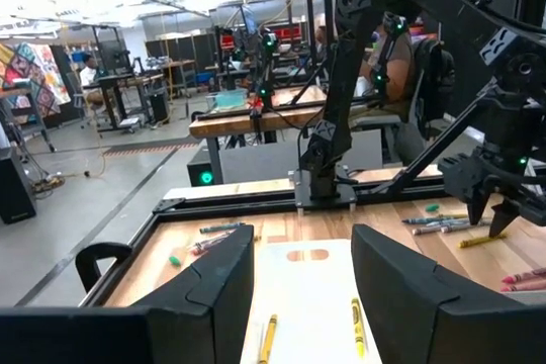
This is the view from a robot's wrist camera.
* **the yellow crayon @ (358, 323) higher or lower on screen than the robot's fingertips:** lower
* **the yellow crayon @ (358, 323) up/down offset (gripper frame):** 24.3 centimeters down
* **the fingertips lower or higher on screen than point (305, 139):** lower
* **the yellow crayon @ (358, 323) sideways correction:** 9.1 centimeters to the right
